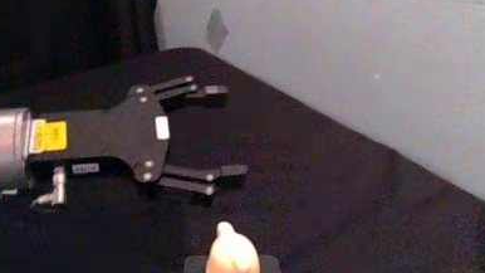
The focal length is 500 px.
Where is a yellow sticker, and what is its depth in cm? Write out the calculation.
Position in the image: (50, 137)
Edges: (33, 137), (67, 137)
Span in the image = 67 - 33 = 34 px
Real span ≈ 2.3 cm
Depth = focal length · real span / span in the image = 500 · 2.3 / 34 = 33.8 cm
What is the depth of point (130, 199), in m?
0.501
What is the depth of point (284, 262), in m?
0.408
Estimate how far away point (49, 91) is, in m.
0.761
